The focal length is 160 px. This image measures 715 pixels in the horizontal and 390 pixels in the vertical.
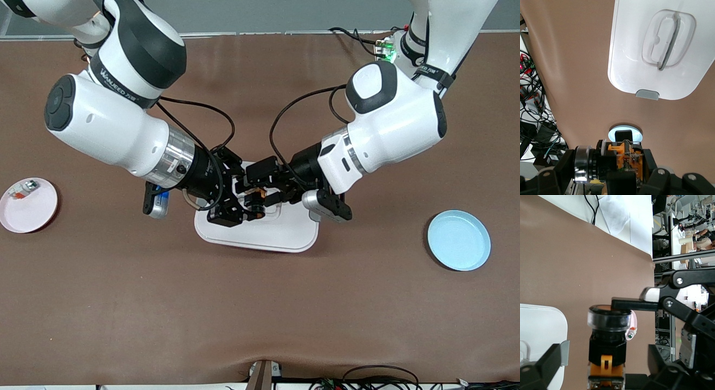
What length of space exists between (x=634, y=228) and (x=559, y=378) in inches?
39.36

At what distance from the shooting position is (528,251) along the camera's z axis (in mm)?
482

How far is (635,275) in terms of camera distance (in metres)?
1.059

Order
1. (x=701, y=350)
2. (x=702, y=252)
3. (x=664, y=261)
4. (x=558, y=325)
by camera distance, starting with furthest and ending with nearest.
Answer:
(x=664, y=261) > (x=702, y=252) > (x=558, y=325) > (x=701, y=350)

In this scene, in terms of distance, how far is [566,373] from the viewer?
58.2 cm

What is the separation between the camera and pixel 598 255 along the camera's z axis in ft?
2.482

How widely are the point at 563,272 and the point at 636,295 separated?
584mm

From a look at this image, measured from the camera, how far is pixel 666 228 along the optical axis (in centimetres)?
204.6

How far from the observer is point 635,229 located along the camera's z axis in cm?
111.0

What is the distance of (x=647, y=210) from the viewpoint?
129.7cm

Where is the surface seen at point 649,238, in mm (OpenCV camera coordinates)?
(268, -448, 1318)

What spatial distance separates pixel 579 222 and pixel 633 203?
1.994ft

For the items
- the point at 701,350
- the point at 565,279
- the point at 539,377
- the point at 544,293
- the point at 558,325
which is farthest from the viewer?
the point at 565,279

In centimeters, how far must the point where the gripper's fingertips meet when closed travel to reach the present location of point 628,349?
85.3

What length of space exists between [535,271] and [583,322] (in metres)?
0.277

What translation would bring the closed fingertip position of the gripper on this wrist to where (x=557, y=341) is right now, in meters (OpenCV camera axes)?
(-0.135, 0.059, 0.225)

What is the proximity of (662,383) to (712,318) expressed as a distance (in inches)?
2.71

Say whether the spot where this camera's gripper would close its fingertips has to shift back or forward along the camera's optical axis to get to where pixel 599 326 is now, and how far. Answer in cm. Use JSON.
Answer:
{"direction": "back", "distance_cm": 4.5}

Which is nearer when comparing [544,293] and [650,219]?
[544,293]

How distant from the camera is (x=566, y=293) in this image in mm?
596

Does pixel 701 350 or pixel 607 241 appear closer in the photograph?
pixel 701 350

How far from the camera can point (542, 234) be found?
52.2cm

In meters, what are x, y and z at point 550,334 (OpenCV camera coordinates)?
(-0.162, 0.101, 0.372)

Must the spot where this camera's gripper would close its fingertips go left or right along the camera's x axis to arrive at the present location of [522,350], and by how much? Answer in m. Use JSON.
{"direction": "left", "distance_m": 0.184}

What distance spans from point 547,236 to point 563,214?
0.126 metres

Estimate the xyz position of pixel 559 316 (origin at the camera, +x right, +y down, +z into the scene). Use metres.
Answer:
(-0.148, 0.061, 0.395)
